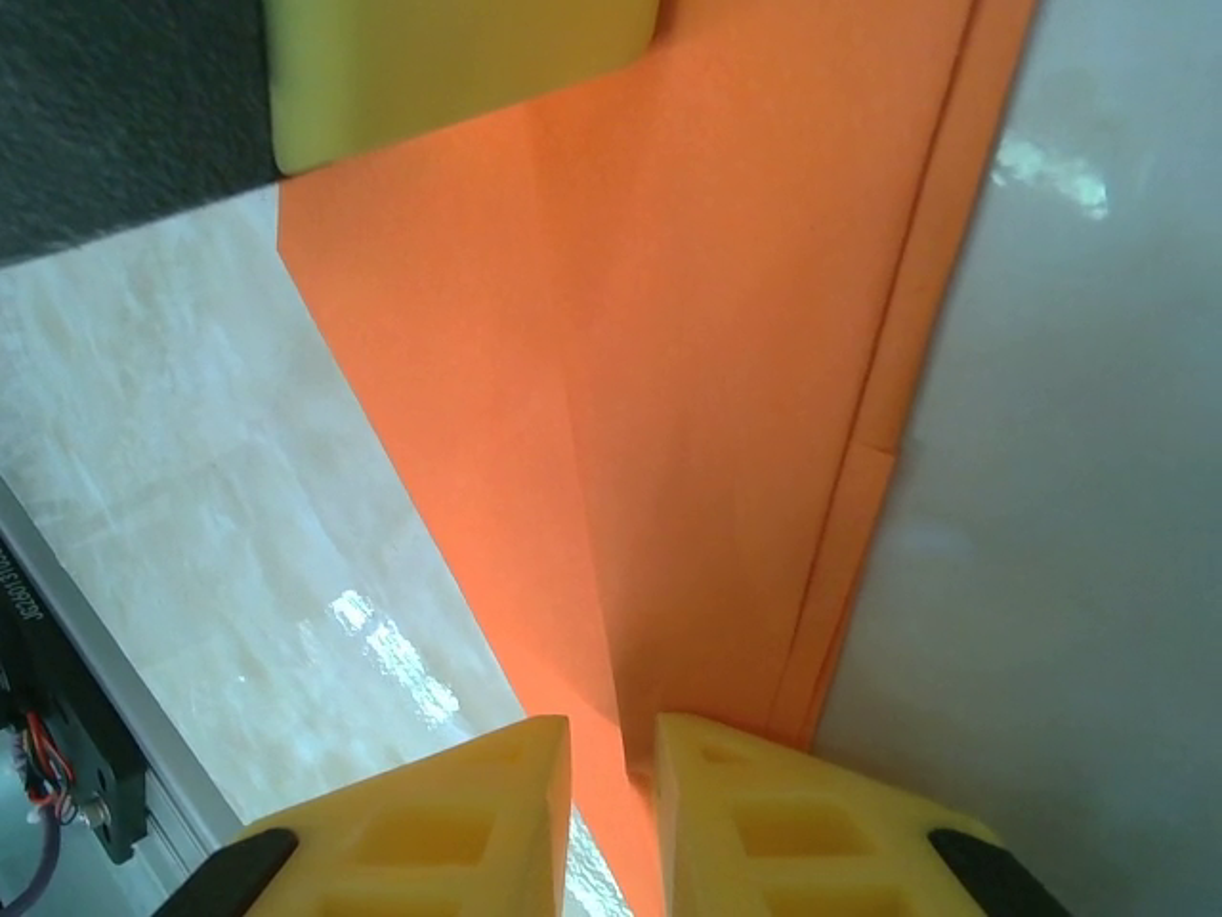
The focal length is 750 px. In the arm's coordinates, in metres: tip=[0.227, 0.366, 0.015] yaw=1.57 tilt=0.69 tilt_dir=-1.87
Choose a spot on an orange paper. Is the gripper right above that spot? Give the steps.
Orange paper: at (625, 306)
Going straight down, the gripper lands at: (643, 728)
Error right in the image: about -0.001 m
Error up in the image: about 0.054 m
Image right, in the arm's axes = (cos(yaw), sin(yaw)) = (cos(1.57), sin(1.57)) = (0.001, 1.000)
Image up, in the arm's axes = (-sin(yaw), cos(yaw)) = (-1.000, 0.001)
Move = error right * image right + error up * image up = -0.001 * (0.001, 1.000) + 0.054 * (-1.000, 0.001) = (-0.054, -0.001) m
Goal = tip + move = (0.227, 0.366) + (-0.054, -0.001) = (0.173, 0.365) m
Distance to move = sqrt((-0.054)^2 + (-0.001)^2) = 0.054 m
Lined up (within 0.02 m)? 0.054 >= 0.02, so no
